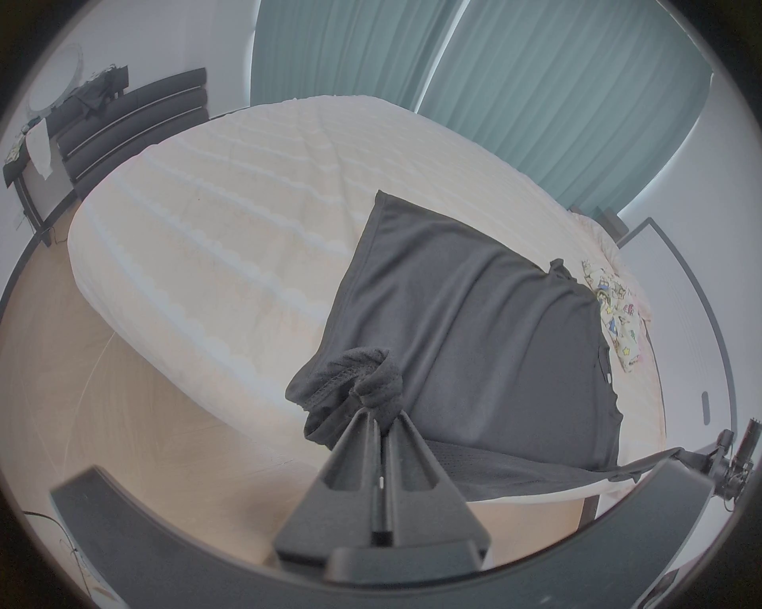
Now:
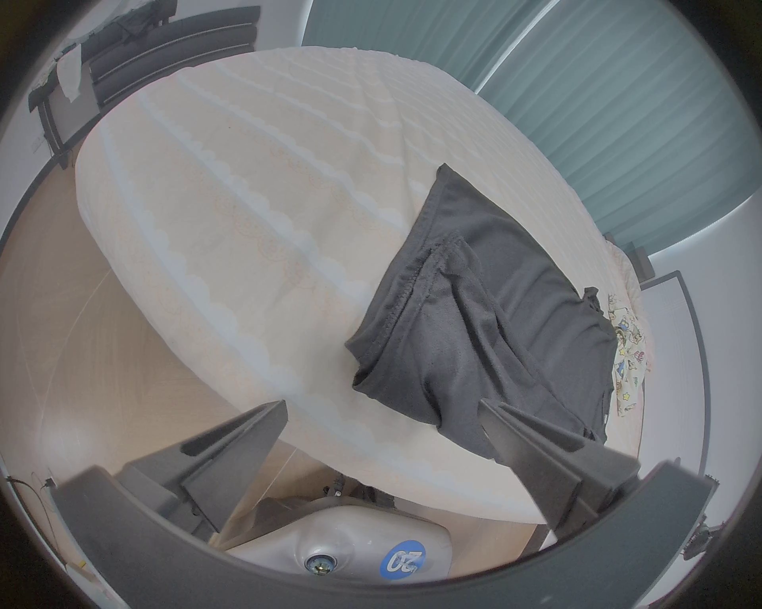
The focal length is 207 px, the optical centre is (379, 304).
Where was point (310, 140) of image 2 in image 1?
[265, 198]
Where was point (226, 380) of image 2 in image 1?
[224, 394]
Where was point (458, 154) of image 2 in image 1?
[395, 176]
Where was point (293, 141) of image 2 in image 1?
[251, 202]
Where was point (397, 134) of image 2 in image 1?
[336, 175]
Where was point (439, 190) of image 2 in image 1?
[378, 213]
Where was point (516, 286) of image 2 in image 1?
[463, 276]
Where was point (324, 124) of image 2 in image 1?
[274, 181]
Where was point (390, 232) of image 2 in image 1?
[337, 258]
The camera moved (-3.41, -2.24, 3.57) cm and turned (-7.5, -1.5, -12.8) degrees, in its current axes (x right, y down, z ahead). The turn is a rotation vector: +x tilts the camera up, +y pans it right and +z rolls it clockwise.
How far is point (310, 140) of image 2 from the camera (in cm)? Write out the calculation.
Match in image 1: (265, 198)
Lens distortion: too large to triangulate
Estimated depth ≈ 18.1 cm
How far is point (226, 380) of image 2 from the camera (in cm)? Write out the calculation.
Match in image 1: (224, 394)
Lens distortion: too large to triangulate
Estimated depth ≈ 10.7 cm
